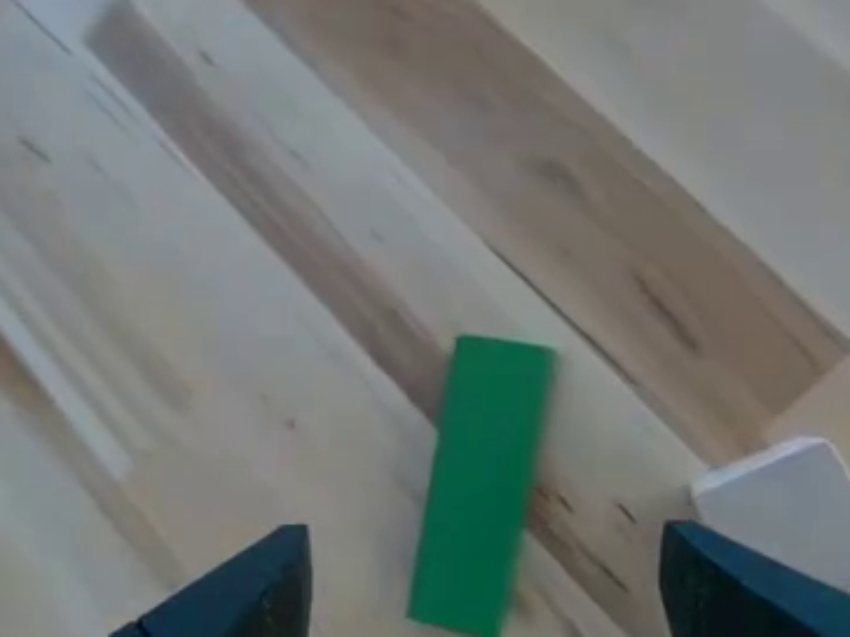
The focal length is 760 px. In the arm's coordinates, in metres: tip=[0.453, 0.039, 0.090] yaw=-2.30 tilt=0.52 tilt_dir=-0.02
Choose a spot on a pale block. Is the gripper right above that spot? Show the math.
Pale block: pixel (792, 509)
Going straight down, the gripper lands at: (591, 507)
Offset right in the picture ≈ 0.046 m
Offset up in the picture ≈ 0.003 m
Picture right, in the arm's axes = (cos(yaw), sin(yaw)) = (cos(-2.30), sin(-2.30)) = (-0.666, -0.746)
Picture up, in the arm's axes = (-sin(yaw), cos(yaw)) = (0.746, -0.666)
Move = offset right × picture right + offset up × picture up = 0.046 × (-0.666, -0.746) + 0.003 × (0.746, -0.666) = (-0.028, -0.036) m
New position = tip + move = (0.453, 0.039) + (-0.028, -0.036) = (0.425, 0.003) m
Length of the move = √((-0.028)² + (-0.036)²) = 0.046 m
Lined up (within 0.02 m)? 0.046 ≥ 0.02, so no
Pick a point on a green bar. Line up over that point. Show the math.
Green bar: pixel (483, 488)
Going straight down, the gripper lands at: (591, 507)
Offset right in the picture ≈ -0.024 m
Offset up in the picture ≈ 0.006 m
Picture right, in the arm's axes = (cos(yaw), sin(yaw)) = (cos(-2.30), sin(-2.30)) = (-0.666, -0.746)
Picture up, in the arm's axes = (-sin(yaw), cos(yaw)) = (0.746, -0.666)
Move = offset right × picture right + offset up × picture up = -0.024 × (-0.666, -0.746) + 0.006 × (0.746, -0.666) = (0.020, 0.014) m
New position = tip + move = (0.453, 0.039) + (0.020, 0.014) = (0.473, 0.053) m
Length of the move = √(0.020² + 0.014²) = 0.024 m
Already lined up (within 0.02 m)? 0.024 ≥ 0.02, so no
